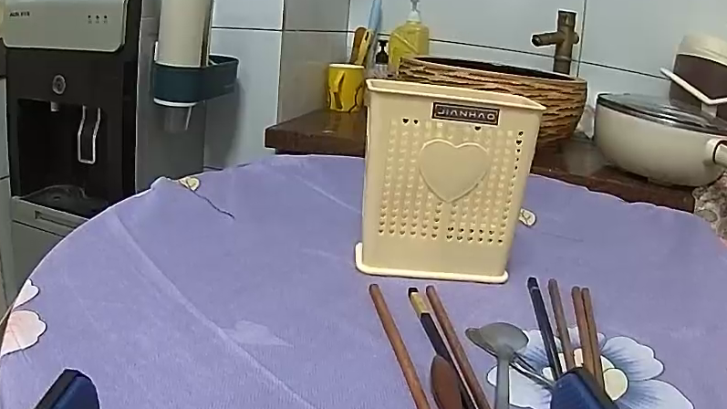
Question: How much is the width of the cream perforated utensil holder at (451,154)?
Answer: around 13.0 cm

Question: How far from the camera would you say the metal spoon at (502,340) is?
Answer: around 36.0 cm

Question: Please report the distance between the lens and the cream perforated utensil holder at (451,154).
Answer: around 42.7 cm

